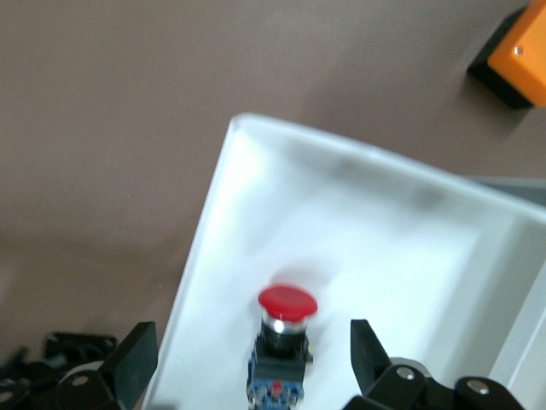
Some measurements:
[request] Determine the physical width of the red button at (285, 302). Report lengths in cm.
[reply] 3.6 cm
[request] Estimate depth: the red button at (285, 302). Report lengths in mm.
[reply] 204 mm
